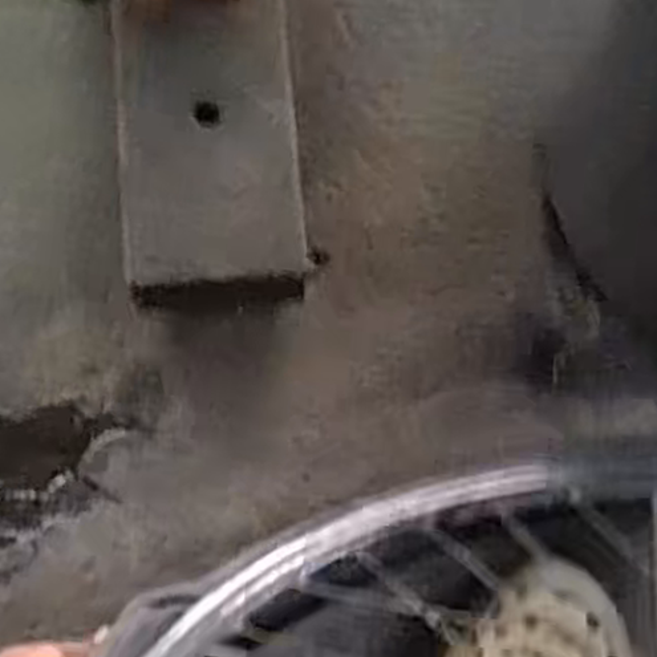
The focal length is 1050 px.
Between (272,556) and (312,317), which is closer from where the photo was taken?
(272,556)

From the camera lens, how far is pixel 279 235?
0.74 m

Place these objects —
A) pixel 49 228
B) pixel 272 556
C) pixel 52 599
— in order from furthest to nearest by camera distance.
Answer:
pixel 49 228
pixel 52 599
pixel 272 556

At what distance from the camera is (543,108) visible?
0.83m

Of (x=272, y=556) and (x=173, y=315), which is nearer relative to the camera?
(x=272, y=556)

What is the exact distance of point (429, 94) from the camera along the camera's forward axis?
0.84 metres

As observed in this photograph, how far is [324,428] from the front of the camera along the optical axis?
76.0 centimetres

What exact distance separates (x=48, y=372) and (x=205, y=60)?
25.2 cm

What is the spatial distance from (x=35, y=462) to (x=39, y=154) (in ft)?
0.80

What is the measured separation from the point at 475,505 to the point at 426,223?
0.769 ft

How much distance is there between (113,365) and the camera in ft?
2.49

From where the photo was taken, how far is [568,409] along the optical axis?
30.77 inches

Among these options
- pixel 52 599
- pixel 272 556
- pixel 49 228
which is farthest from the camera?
pixel 49 228

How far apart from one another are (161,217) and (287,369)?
14.5cm

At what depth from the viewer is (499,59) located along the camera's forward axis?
2.750 feet

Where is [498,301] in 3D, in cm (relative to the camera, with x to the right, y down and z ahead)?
(12.7, -2.0, 78.9)

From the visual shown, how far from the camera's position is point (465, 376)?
2.530ft

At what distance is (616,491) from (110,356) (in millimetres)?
365

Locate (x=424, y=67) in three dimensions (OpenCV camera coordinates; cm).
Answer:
(7.6, -20.8, 83.9)

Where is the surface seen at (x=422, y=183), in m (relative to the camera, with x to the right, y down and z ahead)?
(0.073, -0.113, 0.820)

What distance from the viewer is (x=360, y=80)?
2.732 ft

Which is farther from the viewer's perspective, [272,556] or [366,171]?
[366,171]

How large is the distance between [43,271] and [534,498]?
15.47 inches
